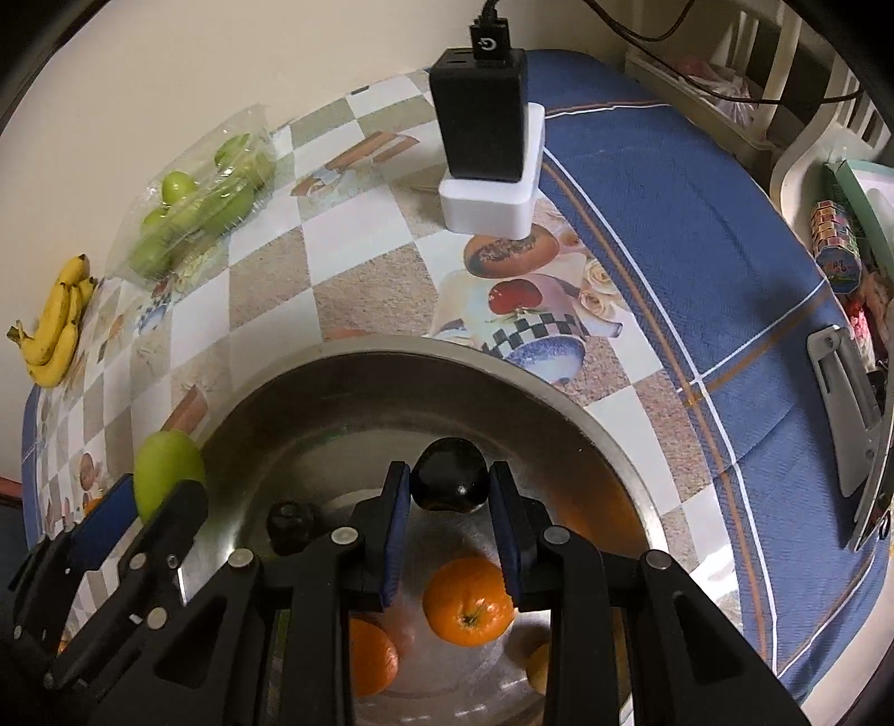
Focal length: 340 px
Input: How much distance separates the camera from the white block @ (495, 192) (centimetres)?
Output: I'd estimate 15.1 cm.
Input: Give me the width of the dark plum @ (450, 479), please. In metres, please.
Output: Maybe 0.027 m.
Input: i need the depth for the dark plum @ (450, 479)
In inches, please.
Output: I'd estimate 4.3 in.
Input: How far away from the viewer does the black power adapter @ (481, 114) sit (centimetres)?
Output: Roughly 11.1 cm from the viewpoint.
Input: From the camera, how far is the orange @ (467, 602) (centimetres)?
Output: Somewhere near 10.2 cm.
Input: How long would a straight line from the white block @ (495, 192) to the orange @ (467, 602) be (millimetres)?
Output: That's roughly 179 mm.
